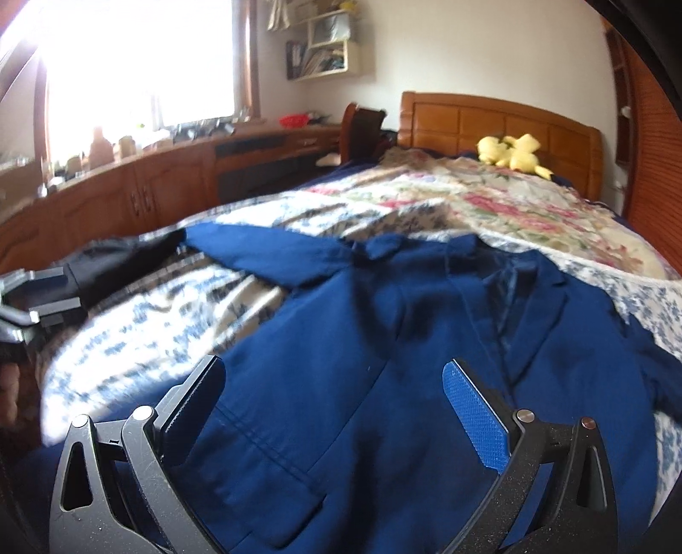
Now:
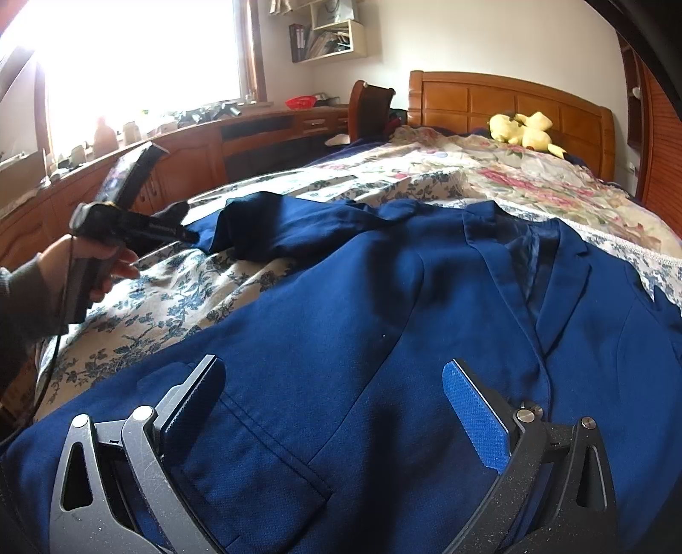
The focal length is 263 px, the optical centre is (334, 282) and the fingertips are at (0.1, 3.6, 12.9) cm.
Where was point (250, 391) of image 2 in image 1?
[257, 415]
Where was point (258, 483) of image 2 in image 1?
[266, 487]
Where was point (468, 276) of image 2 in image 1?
[446, 311]
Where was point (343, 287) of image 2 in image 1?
[334, 323]
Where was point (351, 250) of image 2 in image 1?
[341, 286]
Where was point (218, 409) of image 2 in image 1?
[229, 429]
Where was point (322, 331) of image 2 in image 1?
[316, 362]
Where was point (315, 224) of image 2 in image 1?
[307, 260]
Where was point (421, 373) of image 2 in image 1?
[403, 400]
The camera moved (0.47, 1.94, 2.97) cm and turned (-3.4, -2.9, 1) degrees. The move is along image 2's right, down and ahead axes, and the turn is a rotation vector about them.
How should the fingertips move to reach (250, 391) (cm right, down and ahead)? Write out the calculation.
Match in image 1: (257, 415)
Lens distortion: too large to triangulate
Depth ≈ 13.6 cm
Right of the camera ≈ -4.8 cm
Down from the camera ≈ 6.2 cm
From the fingertips = (right, down, depth) - fingertips = (-4.8, 6.2, 13.6) - (0.1, 3.6, 12.9) = (-4.9, 2.6, 0.7) cm
Between the fingers? no
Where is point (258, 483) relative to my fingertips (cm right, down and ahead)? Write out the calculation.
Match in image 1: (266, 487)
Lens distortion: large, but it has little effect on this depth
Corrected for the turn = (266, 487) rotated by (3.4, 2.9, -1) degrees = (286, 462)
Shift in x = 286 - 258 = 28 px
Pixels from centre = 286 - 334 = -48 px
Depth = (focal length * move right - pixels from centre * move ahead) / shift = (263 * 0.47 - (-48) * 2.97) / 28 = (123.61 - (-142.56)) / 28 = 266.17 / 28 = 9.5 cm
Right of the camera ≈ -3.7 cm
Down from the camera ≈ 9.7 cm
From the fingertips = (right, down, depth) - fingertips = (-3.7, 9.7, 9.5) - (0.1, 3.6, 12.9) = (-3.8, 6.1, -3.4) cm
Between the fingers? no
